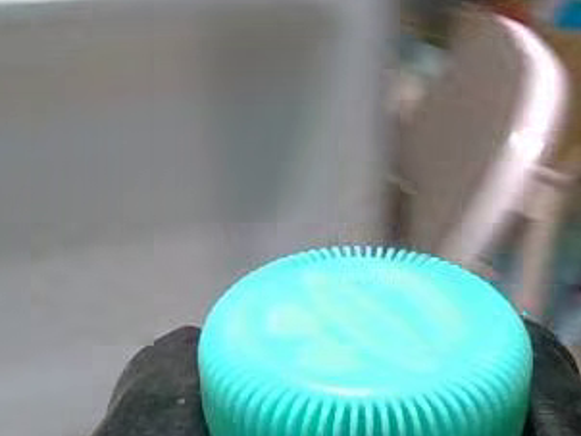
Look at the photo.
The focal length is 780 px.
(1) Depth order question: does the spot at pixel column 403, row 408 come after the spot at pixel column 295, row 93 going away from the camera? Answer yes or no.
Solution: no
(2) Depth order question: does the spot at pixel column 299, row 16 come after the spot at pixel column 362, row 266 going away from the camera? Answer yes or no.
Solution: yes
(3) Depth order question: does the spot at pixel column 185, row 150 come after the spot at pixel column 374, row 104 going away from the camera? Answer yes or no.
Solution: yes
